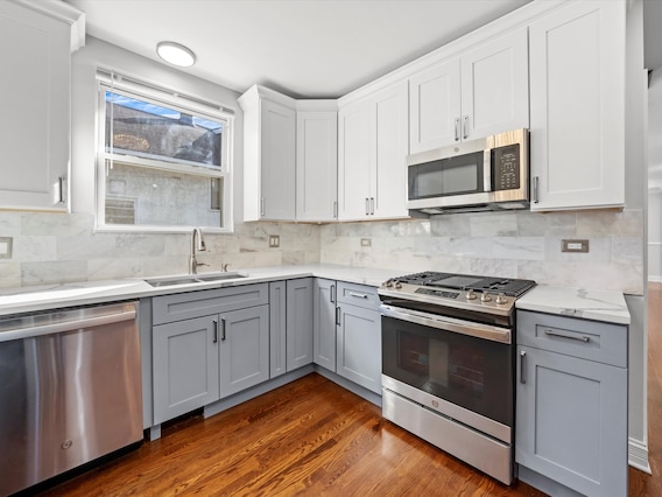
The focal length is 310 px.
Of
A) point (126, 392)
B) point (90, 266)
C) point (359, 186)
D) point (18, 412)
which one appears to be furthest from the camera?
point (359, 186)

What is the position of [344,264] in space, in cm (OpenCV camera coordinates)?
(15, 17, 332)

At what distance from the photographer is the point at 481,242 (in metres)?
2.29

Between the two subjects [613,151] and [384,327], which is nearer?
[613,151]

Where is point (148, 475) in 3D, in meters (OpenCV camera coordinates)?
(-0.95, 1.18, 1.63)

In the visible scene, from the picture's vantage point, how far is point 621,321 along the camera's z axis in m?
1.21

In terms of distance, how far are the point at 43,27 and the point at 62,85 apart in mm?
294

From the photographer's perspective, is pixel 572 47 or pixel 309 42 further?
pixel 309 42

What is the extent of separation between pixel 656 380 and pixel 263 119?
402cm

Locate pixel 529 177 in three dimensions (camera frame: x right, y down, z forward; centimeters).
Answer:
(114, -41, 175)

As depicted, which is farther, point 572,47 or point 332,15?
point 332,15

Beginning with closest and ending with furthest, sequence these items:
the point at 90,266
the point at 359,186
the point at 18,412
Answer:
the point at 18,412 → the point at 90,266 → the point at 359,186

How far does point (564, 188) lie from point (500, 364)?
1.00 metres

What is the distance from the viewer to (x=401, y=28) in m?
2.02

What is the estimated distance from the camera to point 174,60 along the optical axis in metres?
2.36

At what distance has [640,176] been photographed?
5.29 ft

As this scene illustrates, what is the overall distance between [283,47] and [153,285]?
1898mm

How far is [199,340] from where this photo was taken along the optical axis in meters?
2.05

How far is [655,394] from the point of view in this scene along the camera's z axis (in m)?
2.28

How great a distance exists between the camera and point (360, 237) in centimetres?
318

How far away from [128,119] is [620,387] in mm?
3356

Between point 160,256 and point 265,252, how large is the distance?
0.95 m

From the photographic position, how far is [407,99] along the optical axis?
2.37m
